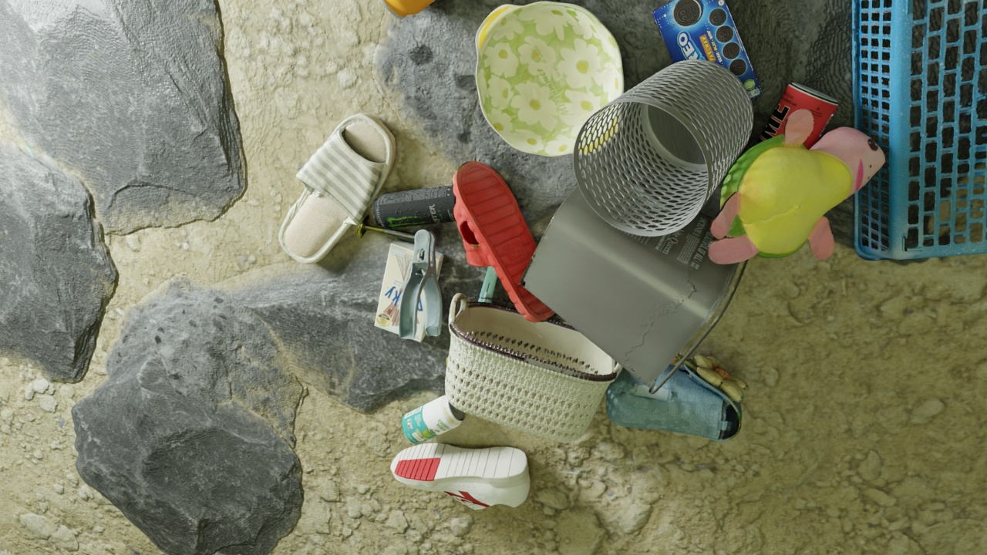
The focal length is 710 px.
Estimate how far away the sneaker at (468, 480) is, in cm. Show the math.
Edge pixels: (391, 472), (530, 479)
Real size across the line of sight ≈ 23.3 cm
Apparent size = √((530 − 391)² + (479 − 472)²) = 139 px
Distance = focal length × real size / apparent size = 710 × 23.3 / 139 = 119.0 cm
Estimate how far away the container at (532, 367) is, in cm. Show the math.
Edge pixels: (448, 319), (619, 372)
Real size across the line of sight ≈ 25.3 cm
Apparent size = √((619 − 448)² + (372 − 319)²) = 179 px
Distance = focal length × real size / apparent size = 710 × 25.3 / 179 = 100.4 cm
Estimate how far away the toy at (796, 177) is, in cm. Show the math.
Edge pixels: (807, 109), (718, 264)
Real size across the line of sight ≈ 20.3 cm
Apparent size = √((807 − 718)² + (264 − 109)²) = 179 px
Distance = focal length × real size / apparent size = 710 × 20.3 / 179 = 80.5 cm
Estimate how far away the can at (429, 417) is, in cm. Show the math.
Edge pixels: (406, 437), (461, 411)
Real size across the line of sight ≈ 10.1 cm
Apparent size = √((461 − 406)² + (437 − 411)²) = 61 px
Distance = focal length × real size / apparent size = 710 × 10.1 / 61 = 117.6 cm
